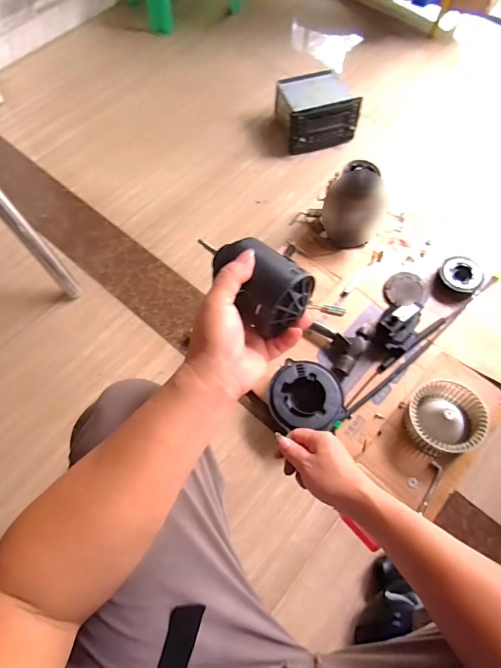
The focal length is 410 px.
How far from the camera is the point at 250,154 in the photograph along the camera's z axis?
1254 mm

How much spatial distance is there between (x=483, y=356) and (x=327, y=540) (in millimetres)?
546

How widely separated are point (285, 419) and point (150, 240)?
0.610 m

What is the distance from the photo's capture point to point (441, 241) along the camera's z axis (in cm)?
107.9

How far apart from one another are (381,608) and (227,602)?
0.423 m

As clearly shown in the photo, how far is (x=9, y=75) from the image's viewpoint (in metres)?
1.440

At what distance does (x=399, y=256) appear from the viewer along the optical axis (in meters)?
1.057

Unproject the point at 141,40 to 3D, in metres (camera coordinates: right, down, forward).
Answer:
(-0.415, -1.117, 1.556)

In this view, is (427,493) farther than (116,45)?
No

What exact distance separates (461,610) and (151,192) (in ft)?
3.790

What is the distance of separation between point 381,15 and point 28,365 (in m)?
1.752

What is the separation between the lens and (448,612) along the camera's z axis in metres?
0.373

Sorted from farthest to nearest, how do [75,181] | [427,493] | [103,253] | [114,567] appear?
1. [75,181]
2. [103,253]
3. [427,493]
4. [114,567]

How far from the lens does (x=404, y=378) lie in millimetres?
913

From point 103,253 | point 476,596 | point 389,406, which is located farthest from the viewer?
point 103,253

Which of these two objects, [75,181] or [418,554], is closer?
[418,554]

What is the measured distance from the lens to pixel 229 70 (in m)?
1.444

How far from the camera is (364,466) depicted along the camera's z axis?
2.752ft

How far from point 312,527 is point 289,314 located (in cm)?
58.9

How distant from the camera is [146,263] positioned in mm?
1050

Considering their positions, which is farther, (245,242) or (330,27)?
(330,27)

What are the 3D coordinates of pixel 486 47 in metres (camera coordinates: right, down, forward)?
(0.858, -1.039, 1.504)

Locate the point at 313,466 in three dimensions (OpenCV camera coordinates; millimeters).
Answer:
(73, 153, 471)
